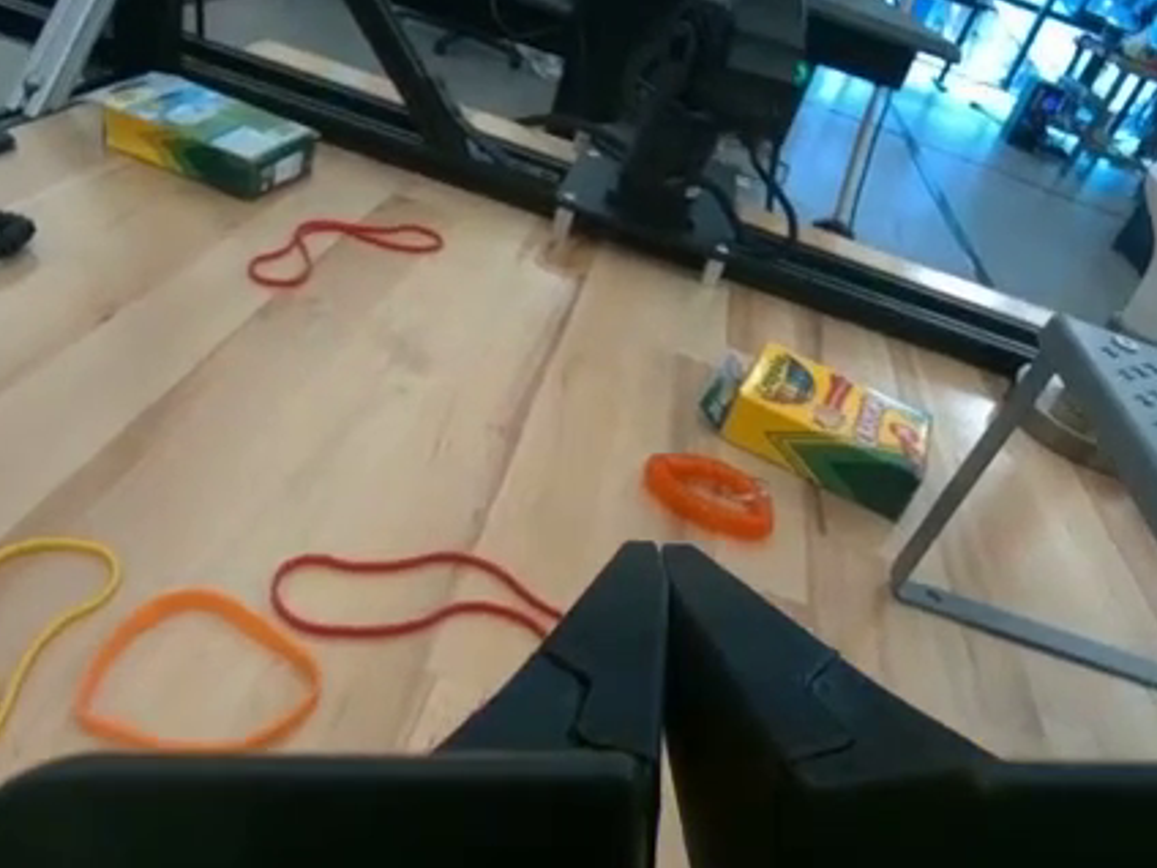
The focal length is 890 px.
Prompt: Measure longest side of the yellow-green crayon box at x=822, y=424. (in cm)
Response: 11.4

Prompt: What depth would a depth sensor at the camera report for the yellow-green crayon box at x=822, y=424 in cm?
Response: 43.0

